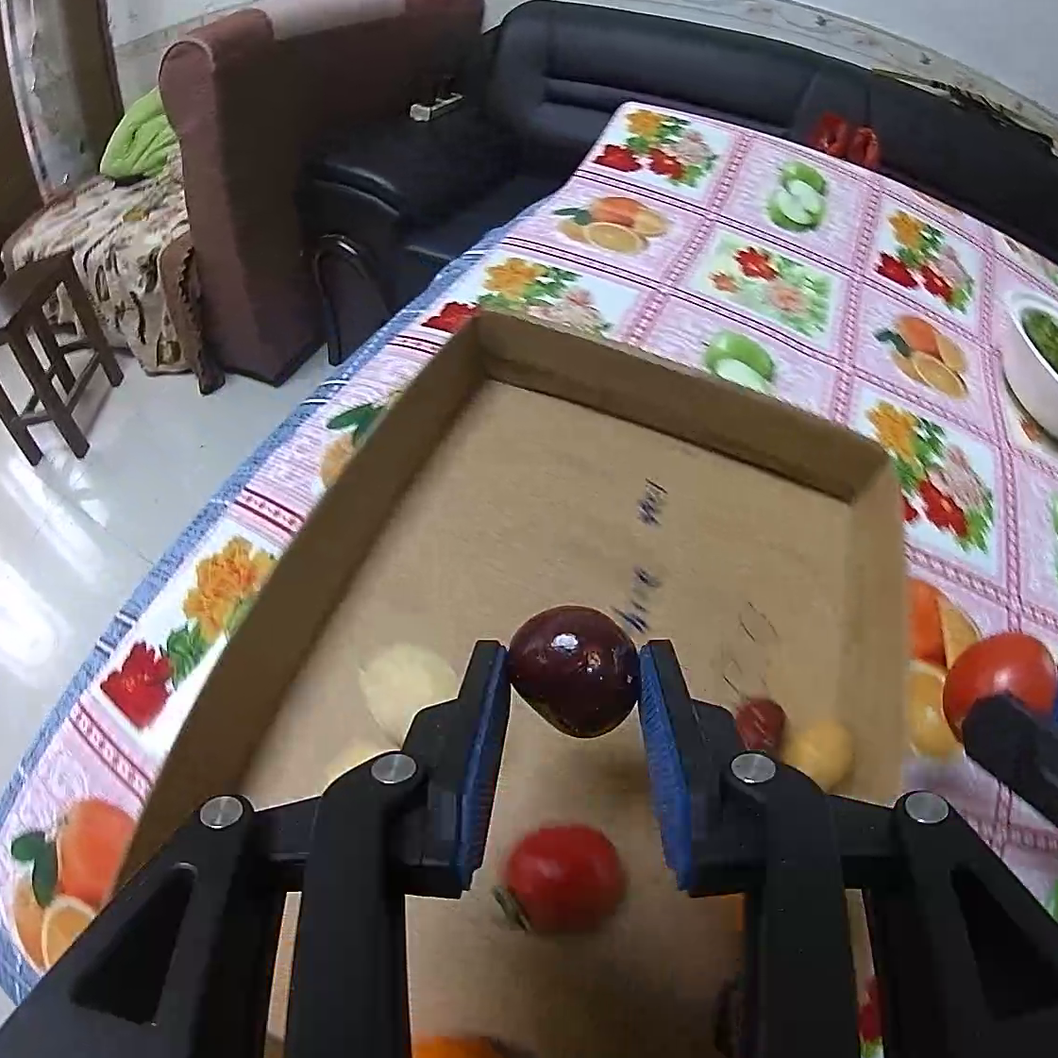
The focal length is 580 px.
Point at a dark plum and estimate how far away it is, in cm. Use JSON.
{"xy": [573, 682], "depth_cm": 11.1}
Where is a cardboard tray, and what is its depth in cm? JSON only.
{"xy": [677, 399], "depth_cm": 25.5}
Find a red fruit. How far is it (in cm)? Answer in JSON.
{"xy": [565, 878], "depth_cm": 13.0}
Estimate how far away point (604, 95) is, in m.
1.18
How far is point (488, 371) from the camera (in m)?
0.28
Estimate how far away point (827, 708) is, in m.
0.19
